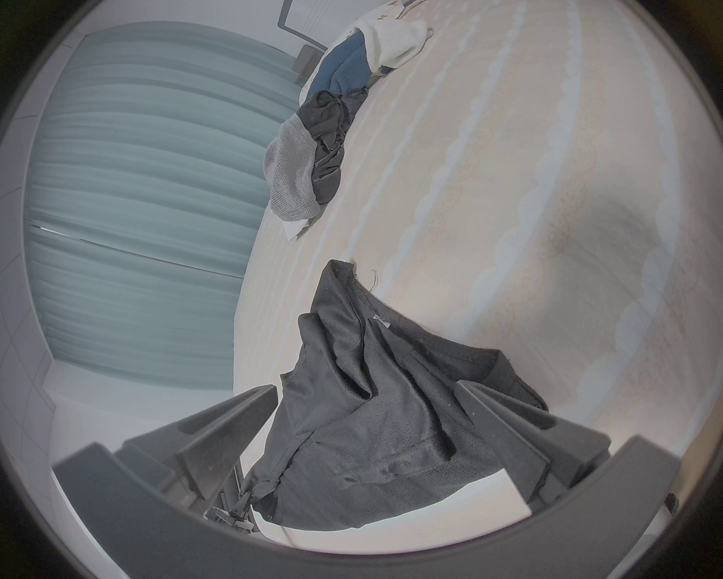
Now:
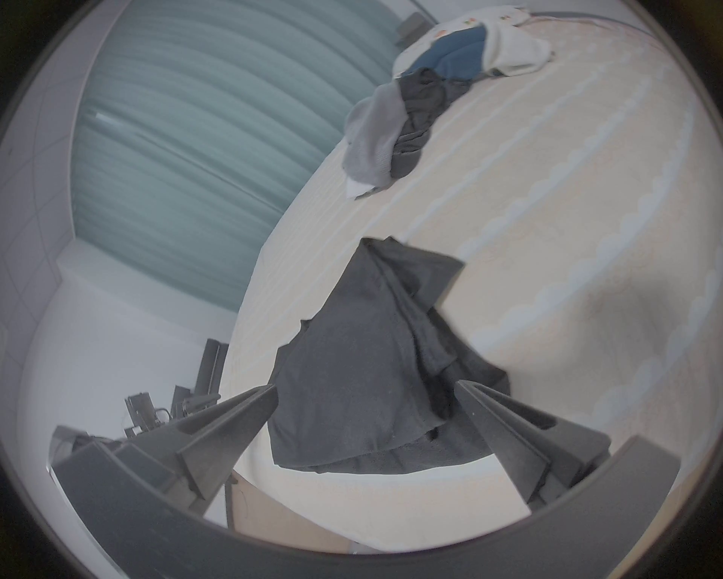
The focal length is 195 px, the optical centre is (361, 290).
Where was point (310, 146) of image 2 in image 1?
[247, 204]
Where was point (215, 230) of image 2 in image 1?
[184, 315]
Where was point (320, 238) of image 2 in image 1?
[278, 288]
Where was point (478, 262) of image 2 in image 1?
[424, 248]
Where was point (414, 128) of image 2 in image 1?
[327, 150]
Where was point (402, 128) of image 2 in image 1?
[315, 155]
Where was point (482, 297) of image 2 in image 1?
[442, 282]
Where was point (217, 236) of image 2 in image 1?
[188, 320]
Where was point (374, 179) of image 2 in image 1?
[304, 212]
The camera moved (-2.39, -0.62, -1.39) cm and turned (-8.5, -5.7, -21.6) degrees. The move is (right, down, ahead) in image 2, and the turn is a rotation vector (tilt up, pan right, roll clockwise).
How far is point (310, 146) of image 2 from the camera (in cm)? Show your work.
In image 1: (247, 204)
Lens distortion: too large to triangulate
Depth by eye ~ 115.5 cm
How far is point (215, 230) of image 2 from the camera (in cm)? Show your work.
In image 1: (184, 315)
Lens distortion: too large to triangulate
Depth by eye ~ 147.7 cm
